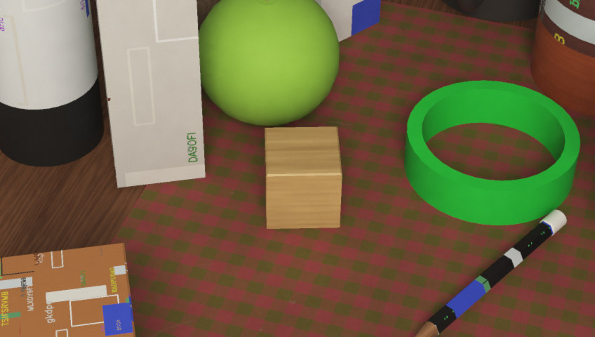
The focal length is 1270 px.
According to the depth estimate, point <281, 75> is 669mm from the camera.
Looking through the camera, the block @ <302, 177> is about 631mm away.
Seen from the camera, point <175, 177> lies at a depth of 679mm.
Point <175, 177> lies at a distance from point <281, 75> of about 79mm.
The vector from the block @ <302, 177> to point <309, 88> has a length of 68mm.
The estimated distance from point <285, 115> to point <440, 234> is 107mm.
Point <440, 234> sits 653mm from the camera.
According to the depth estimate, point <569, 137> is 675mm from the camera.
